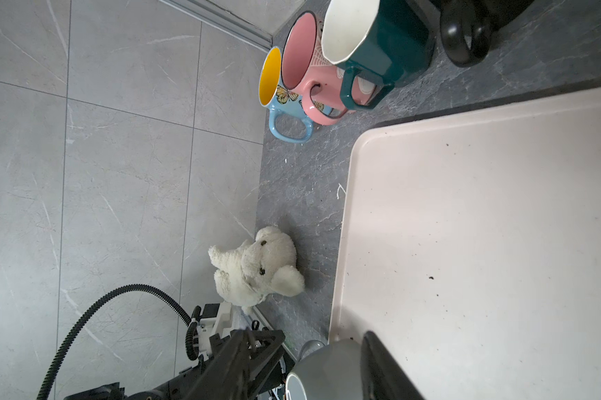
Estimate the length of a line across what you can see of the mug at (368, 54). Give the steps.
Physical size: about 12.1 cm
Edges: (324, 54), (432, 54)
Size in the image = 432 - 324 = 108 px
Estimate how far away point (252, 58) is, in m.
0.71
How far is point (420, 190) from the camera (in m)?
0.27
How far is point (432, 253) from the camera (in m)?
0.26
